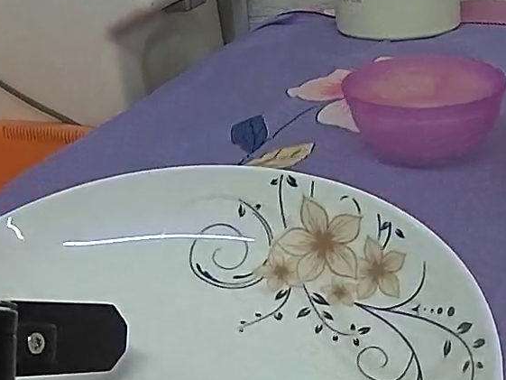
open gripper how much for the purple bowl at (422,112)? ~8.7 cm.
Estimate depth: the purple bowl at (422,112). ~36.3 cm.
